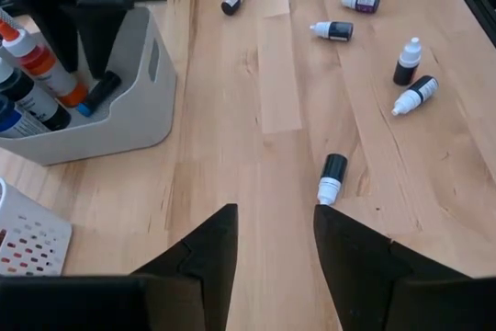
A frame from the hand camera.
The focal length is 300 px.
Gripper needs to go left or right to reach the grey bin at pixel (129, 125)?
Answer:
left
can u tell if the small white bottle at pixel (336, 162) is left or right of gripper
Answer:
right
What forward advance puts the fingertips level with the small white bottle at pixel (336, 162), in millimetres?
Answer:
145
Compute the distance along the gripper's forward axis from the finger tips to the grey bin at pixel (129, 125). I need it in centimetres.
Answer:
18.8
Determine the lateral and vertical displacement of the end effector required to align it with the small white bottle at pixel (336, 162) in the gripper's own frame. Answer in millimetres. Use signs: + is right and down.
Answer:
63, 27
